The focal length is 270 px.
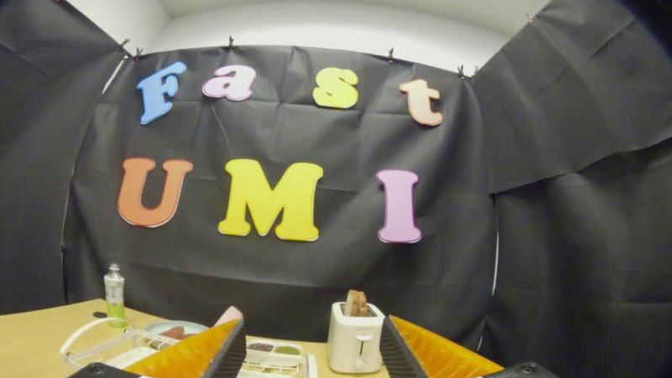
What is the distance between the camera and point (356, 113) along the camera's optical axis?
1.090 meters

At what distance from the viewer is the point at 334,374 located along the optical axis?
1.535ft

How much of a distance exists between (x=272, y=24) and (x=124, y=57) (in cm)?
81.2

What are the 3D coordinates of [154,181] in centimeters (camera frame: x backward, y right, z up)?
(-84.4, -66.2, 5.1)

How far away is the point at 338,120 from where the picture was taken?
105.9 centimetres

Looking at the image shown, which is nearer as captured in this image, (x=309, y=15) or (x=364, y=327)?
(x=364, y=327)

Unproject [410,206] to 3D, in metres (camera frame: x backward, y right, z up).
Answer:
(-0.985, 0.278, -0.071)

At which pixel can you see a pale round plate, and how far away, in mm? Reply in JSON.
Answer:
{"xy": [168, 325], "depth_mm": 590}

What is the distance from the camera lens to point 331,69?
1.136 meters

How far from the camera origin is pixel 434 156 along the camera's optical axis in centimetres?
104.8

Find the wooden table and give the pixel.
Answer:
[13,353]

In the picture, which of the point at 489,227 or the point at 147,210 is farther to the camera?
the point at 489,227

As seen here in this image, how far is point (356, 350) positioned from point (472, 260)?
667mm

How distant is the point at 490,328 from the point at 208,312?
3.506ft

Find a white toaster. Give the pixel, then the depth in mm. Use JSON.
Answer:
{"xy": [356, 338], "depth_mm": 494}

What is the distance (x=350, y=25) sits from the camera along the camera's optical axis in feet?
4.214

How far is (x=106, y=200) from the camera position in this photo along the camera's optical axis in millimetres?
763

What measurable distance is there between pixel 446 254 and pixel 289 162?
704 mm

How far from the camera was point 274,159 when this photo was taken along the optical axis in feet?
3.142

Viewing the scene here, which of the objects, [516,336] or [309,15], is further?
[309,15]

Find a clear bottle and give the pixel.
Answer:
[114, 295]
